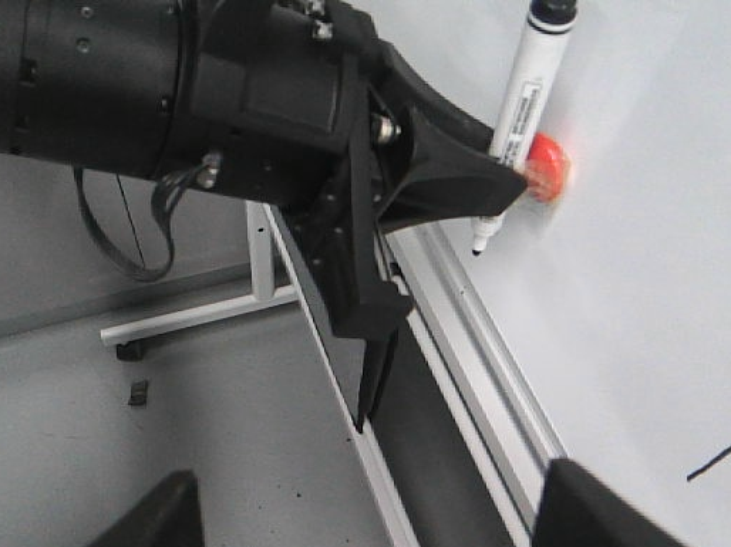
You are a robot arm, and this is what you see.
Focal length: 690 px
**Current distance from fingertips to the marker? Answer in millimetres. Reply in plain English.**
The marker is 181 mm away.

